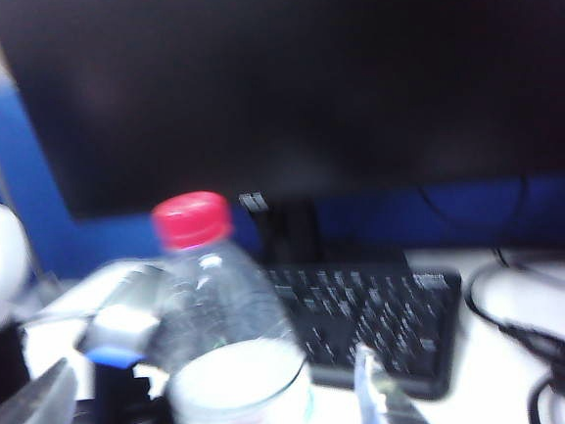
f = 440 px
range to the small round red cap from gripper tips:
95 mm
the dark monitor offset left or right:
27 mm right
